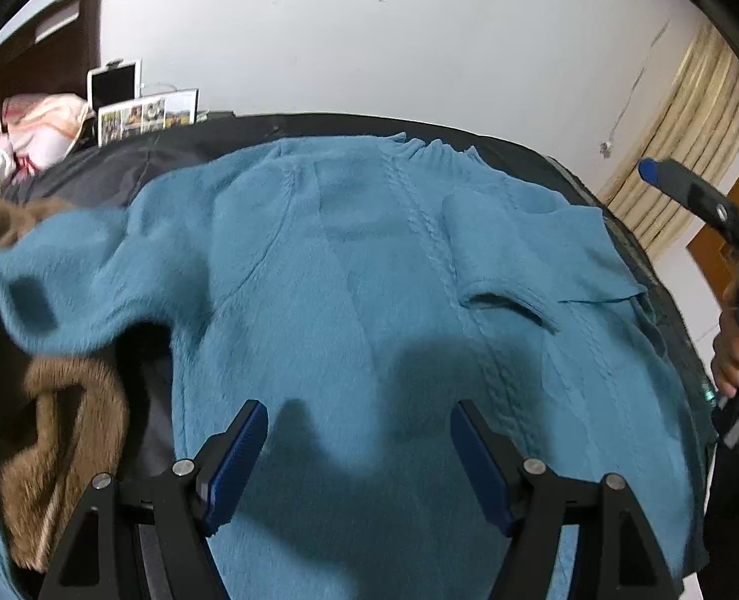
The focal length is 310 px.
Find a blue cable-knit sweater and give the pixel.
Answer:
(365,292)

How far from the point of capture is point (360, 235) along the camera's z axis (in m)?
0.20

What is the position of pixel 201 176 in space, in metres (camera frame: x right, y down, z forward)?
(-0.128, -0.098, 0.200)

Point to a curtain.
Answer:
(687, 147)

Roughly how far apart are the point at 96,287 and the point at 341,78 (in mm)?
887

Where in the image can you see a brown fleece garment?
(58, 413)

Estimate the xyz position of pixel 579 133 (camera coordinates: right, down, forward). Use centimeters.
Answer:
(76.0, -61.5, 80.1)

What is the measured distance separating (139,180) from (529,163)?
0.57m

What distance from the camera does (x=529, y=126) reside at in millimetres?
821

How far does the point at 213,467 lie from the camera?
6.6cm

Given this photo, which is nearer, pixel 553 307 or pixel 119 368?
pixel 119 368

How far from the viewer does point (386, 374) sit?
15.4cm

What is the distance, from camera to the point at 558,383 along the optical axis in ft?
0.58

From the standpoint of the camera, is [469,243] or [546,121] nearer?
[469,243]

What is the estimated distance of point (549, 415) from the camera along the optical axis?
16.1 centimetres

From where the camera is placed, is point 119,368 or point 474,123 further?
point 474,123

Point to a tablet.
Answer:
[113, 89]

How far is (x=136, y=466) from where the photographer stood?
0.313 feet

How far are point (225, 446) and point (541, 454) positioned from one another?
16.6 cm

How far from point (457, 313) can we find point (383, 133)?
0.935 feet

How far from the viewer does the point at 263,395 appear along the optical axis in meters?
0.13
